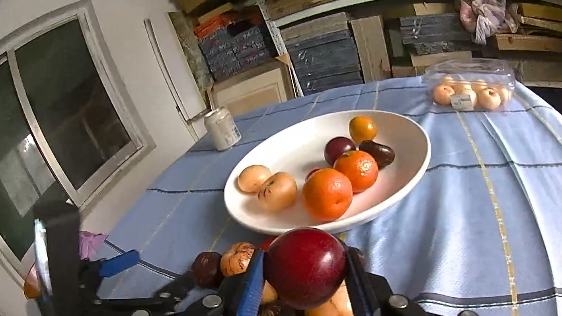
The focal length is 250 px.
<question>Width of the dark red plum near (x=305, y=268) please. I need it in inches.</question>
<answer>1.5in.</answer>
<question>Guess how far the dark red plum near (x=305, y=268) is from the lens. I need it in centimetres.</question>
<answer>10.1cm.</answer>
